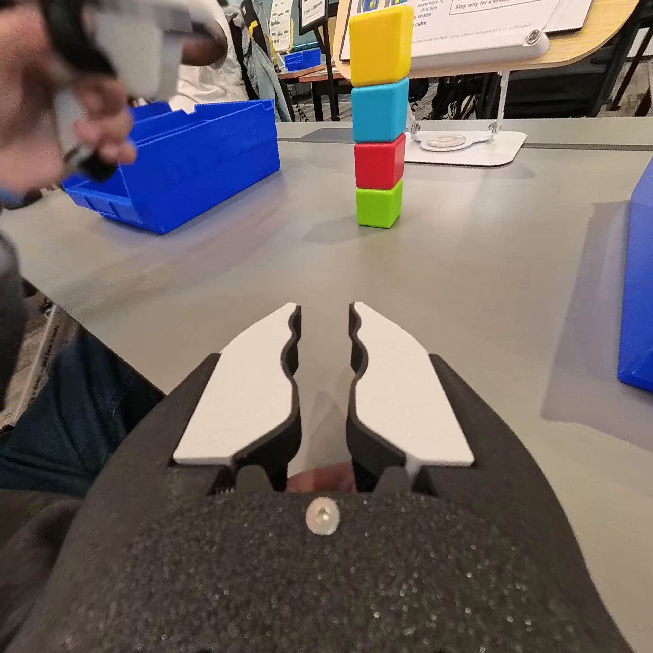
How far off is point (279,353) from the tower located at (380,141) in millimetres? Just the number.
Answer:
261
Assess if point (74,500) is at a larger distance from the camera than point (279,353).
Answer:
Yes
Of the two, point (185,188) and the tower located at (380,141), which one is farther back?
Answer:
point (185,188)
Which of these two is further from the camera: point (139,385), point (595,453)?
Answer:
point (139,385)
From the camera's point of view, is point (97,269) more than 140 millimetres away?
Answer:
Yes
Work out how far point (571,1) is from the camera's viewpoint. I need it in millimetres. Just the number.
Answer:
277
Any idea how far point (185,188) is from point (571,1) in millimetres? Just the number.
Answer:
478
